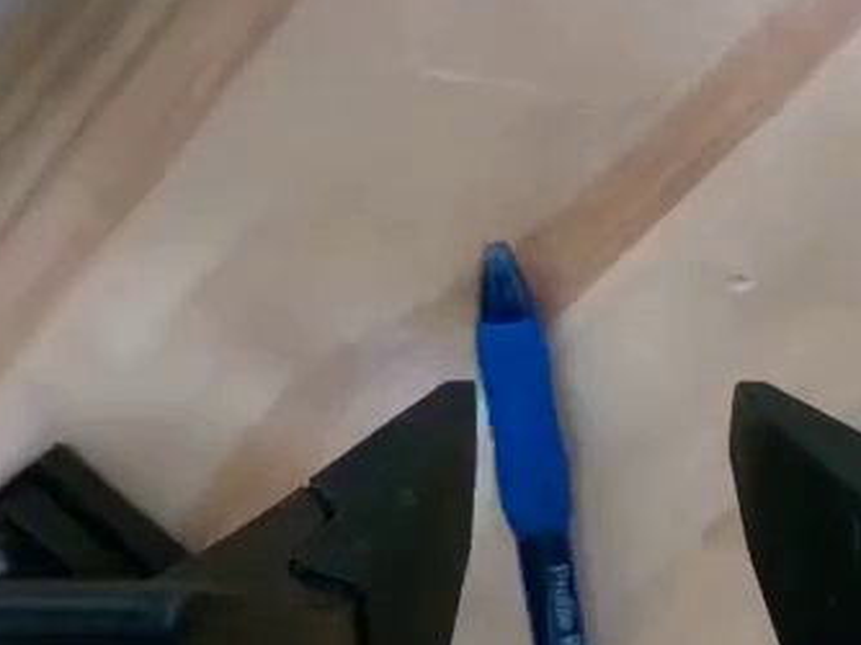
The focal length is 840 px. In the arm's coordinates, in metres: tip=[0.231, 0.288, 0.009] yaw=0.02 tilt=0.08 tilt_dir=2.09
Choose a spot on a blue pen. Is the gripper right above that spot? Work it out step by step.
Blue pen: at (534, 463)
Going straight down, the gripper lands at: (613, 370)
Gap right in the image ~ -0.012 m
Gap up in the image ~ -0.012 m
Image right, in the arm's axes = (cos(yaw), sin(yaw)) = (cos(0.02), sin(0.02)) = (1.000, 0.020)
Image up, in the arm's axes = (-sin(yaw), cos(yaw)) = (-0.020, 1.000)
Move = gap right * image right + gap up * image up = -0.012 * (1.000, 0.020) + (-0.012) * (-0.020, 1.000) = (-0.012, -0.012) m
Target = tip + move = (0.231, 0.288) + (-0.012, -0.012) = (0.219, 0.276) m
Length of the move = sqrt((-0.012)**2 + (-0.012)**2) = 0.017 m
Lined up (within 0.02 m)? 0.017 < 0.02, so yes
